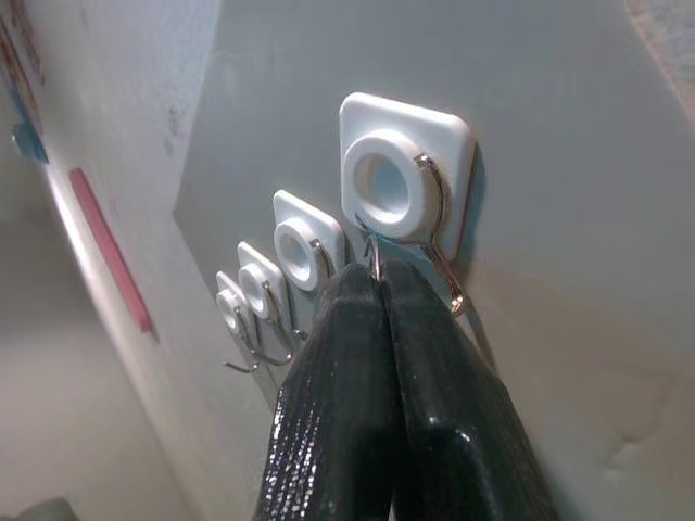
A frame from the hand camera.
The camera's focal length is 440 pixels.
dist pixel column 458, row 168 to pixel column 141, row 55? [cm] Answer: 26.7 cm.
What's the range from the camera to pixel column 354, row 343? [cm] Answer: 6.6 cm.
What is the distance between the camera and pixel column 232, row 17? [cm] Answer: 18.0 cm.
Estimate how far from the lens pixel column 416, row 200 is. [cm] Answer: 11.4 cm.
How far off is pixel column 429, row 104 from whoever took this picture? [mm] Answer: 112 mm.
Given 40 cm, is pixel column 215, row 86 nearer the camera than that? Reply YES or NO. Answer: YES.
